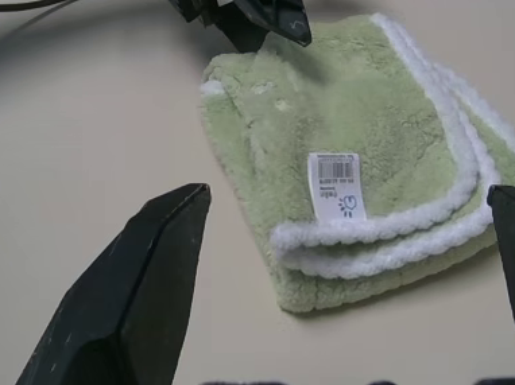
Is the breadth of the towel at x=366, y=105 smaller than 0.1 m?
no

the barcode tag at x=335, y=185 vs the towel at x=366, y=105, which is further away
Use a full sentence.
Between the barcode tag at x=335, y=185 and the towel at x=366, y=105, the object deeper in the scene is the towel.

